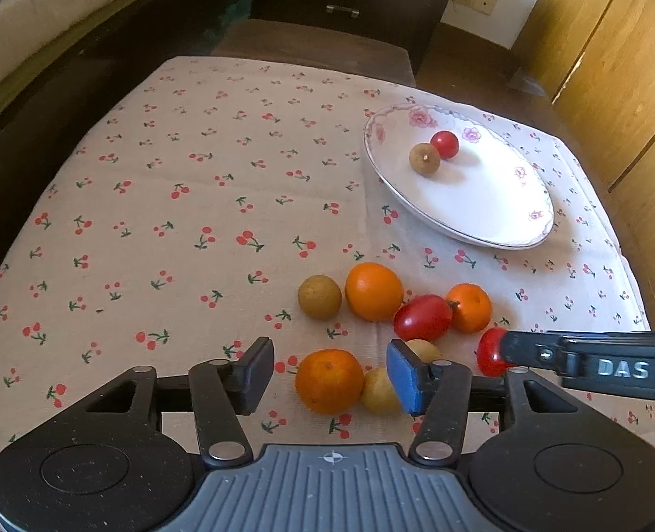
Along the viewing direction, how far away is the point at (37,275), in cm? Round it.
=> 17
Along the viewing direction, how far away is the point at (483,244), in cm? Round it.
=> 23
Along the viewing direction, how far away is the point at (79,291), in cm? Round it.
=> 18
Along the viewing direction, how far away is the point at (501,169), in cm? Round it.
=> 32
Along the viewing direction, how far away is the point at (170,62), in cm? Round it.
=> 36
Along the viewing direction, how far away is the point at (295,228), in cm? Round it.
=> 24
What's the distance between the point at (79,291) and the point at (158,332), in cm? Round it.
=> 6
